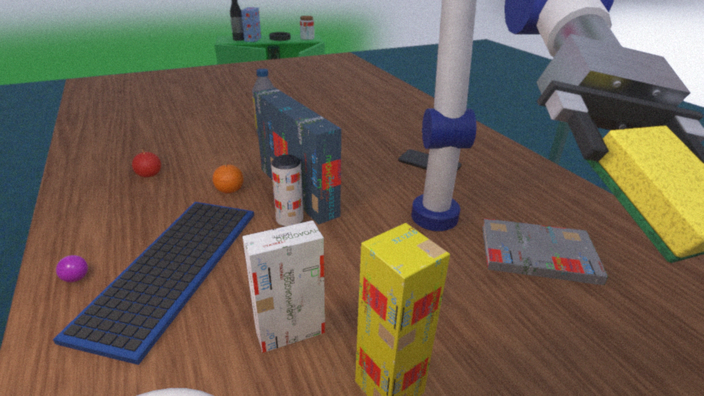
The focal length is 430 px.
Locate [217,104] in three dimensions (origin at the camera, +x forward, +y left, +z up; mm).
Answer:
(1381, 433, 299)

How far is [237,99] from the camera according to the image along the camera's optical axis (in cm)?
142.8

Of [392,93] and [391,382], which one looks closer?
[391,382]

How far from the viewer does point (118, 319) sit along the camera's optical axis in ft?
2.002

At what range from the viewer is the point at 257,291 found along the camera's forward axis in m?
0.526

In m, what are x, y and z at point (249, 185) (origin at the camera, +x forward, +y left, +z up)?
(0.962, 0.230, 0.029)

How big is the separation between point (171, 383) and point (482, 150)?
904 mm

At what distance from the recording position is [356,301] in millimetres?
671

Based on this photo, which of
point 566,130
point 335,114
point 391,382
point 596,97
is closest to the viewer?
point 596,97

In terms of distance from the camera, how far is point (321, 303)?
0.583 meters

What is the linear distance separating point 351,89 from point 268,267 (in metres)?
1.131

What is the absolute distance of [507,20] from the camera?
1.509 ft

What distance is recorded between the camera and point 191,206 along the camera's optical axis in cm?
86.0

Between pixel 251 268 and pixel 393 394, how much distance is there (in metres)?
0.216

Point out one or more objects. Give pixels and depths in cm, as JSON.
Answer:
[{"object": "box", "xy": [286, 284], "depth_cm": 53.9}, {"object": "keyboard", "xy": [155, 285], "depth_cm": 66.9}]

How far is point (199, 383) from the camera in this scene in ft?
1.791

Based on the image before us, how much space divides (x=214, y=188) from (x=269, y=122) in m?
0.198

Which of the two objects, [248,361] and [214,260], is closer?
[248,361]
